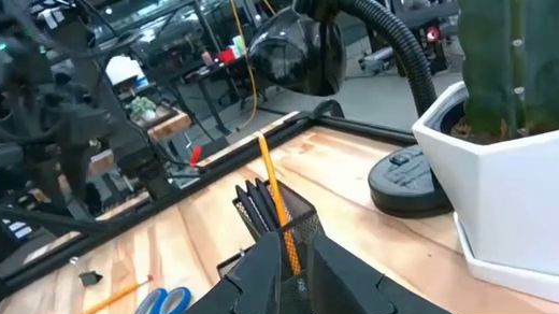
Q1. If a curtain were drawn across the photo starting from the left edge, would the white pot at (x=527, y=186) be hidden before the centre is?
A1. no

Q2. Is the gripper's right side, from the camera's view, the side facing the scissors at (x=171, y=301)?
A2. no

